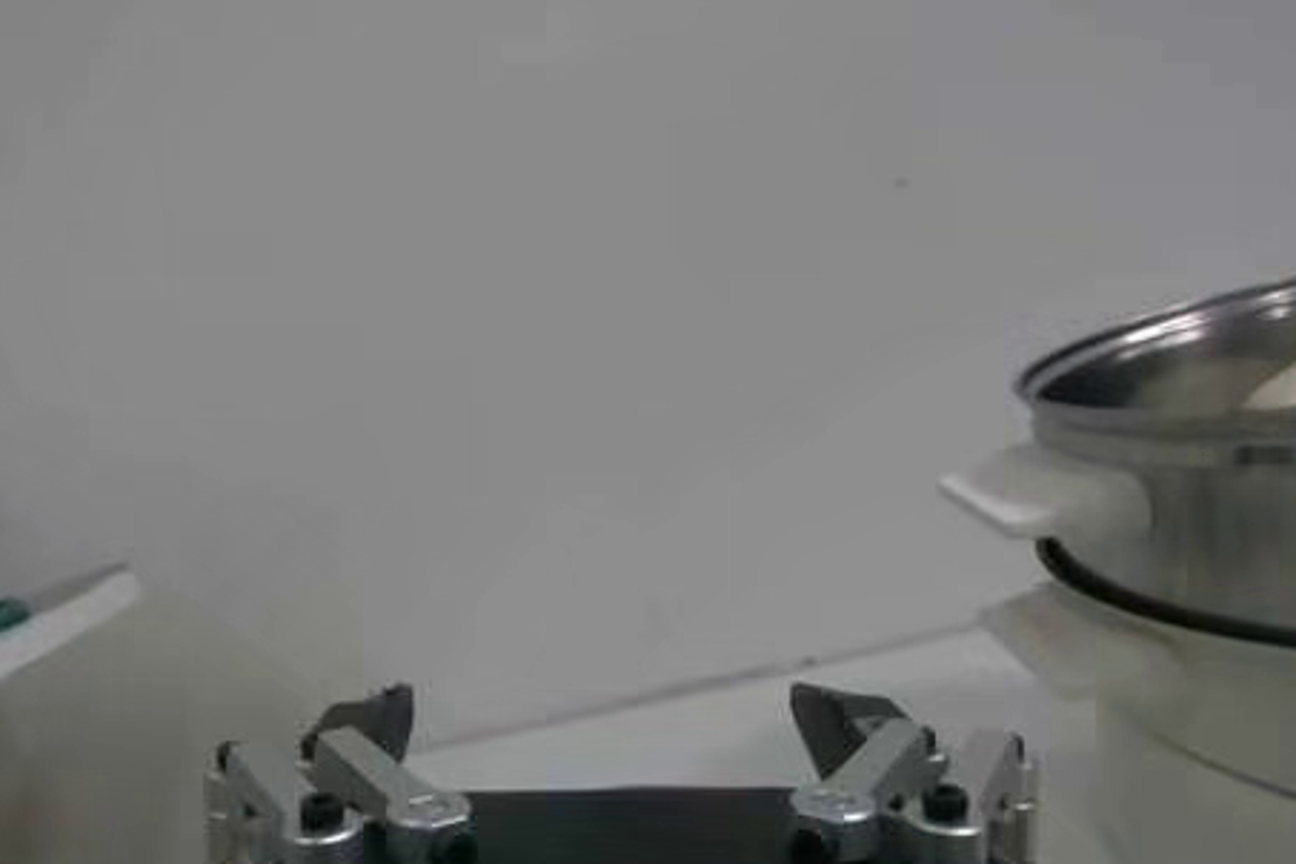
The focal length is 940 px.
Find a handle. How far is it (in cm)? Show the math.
Location: (1045, 496)
Opposite edges: (942, 486), (1145, 496)
Size in pixels = sqrt((1145 - 942)**2 + (496 - 486)**2) = 203 px
True size ~ 7.5 cm
Depth = focal length * true size / size in pixels = 940 * 7.5 / 203 = 34.7 cm
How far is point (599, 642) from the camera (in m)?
0.724
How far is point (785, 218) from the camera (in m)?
0.648
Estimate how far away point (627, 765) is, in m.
0.630
